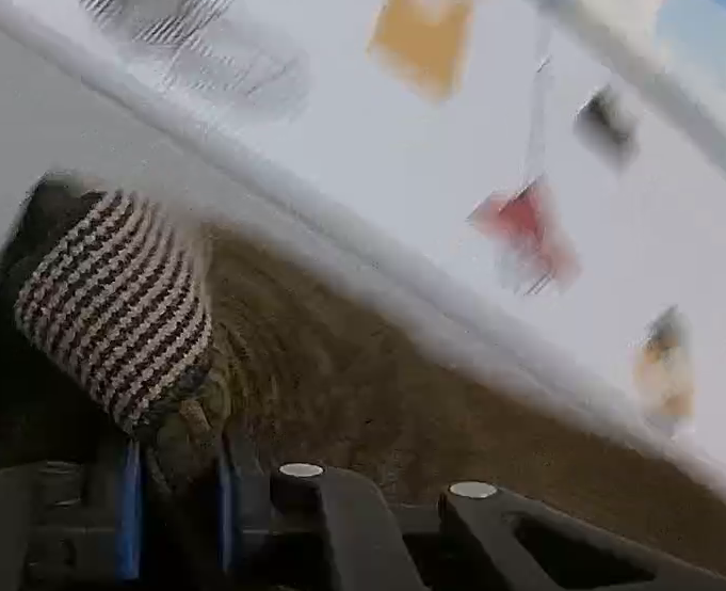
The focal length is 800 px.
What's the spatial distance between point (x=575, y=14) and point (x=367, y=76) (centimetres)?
27.6 centimetres or so.

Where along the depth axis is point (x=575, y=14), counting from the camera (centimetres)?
That's 61.4 centimetres.

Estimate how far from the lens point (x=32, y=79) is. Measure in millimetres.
Its depth is about 307 millimetres.

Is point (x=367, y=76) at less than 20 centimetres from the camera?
nope

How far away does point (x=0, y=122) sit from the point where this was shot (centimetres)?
It's roughly 29.1 centimetres from the lens.

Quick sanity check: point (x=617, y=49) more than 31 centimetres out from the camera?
yep

